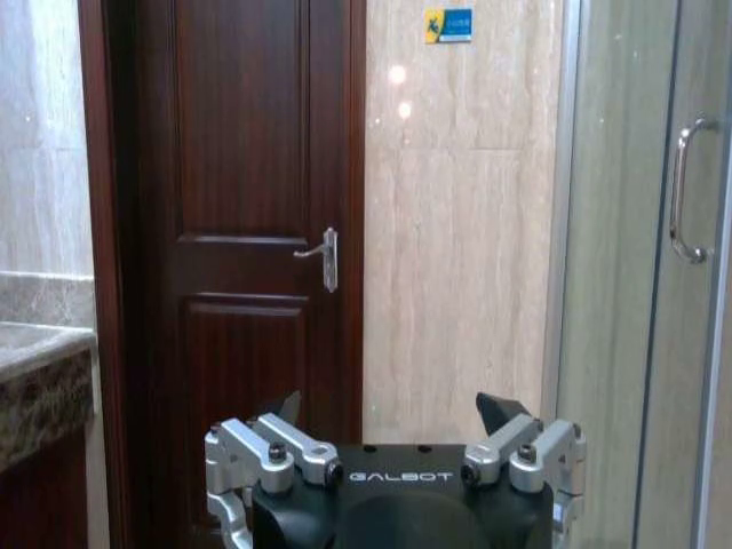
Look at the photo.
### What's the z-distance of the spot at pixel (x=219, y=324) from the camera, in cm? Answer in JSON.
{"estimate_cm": 118}

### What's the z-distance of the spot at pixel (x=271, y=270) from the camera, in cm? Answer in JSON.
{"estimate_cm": 115}

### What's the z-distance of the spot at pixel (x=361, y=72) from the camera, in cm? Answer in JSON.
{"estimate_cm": 97}

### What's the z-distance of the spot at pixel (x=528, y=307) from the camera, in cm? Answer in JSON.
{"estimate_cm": 98}

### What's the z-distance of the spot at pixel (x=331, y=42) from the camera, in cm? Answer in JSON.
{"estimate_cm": 107}

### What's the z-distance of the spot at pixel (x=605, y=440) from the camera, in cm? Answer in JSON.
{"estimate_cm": 72}

